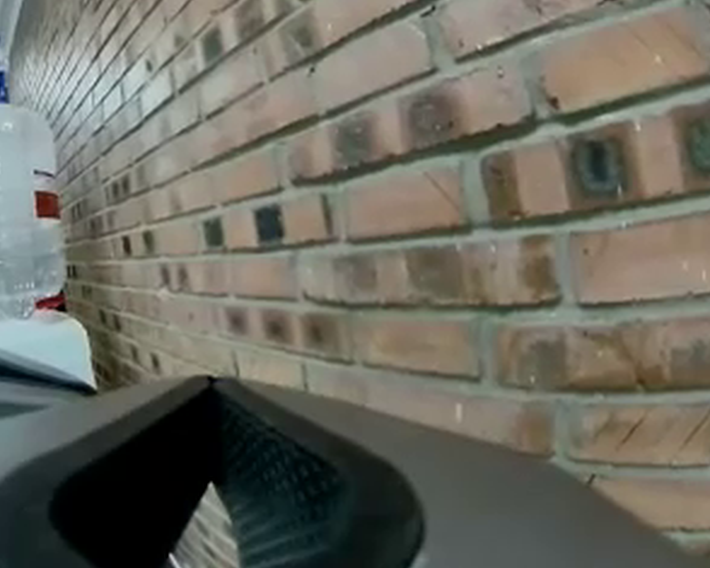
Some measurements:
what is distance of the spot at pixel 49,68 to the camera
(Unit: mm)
783 mm
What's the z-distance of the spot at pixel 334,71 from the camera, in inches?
12.0 in
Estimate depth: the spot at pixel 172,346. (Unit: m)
0.588 m
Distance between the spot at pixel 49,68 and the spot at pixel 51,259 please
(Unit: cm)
84.1 cm
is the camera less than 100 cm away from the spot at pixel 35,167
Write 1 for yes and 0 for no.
1
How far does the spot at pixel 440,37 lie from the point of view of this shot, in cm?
25.1 cm
